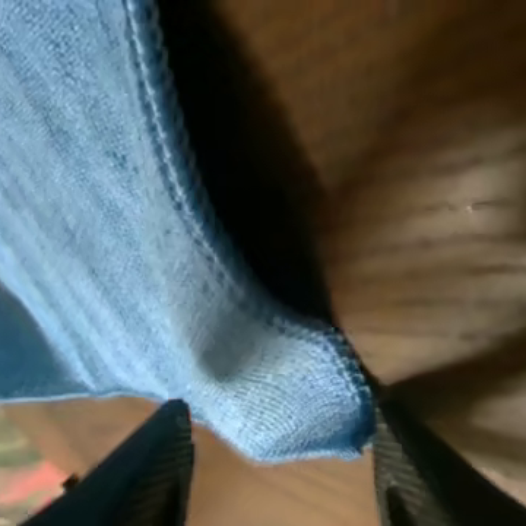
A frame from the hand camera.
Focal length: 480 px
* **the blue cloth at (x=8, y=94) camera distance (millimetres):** 119
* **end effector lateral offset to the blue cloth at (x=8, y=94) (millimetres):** left: 69
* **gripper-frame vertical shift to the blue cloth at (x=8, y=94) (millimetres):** up: 60
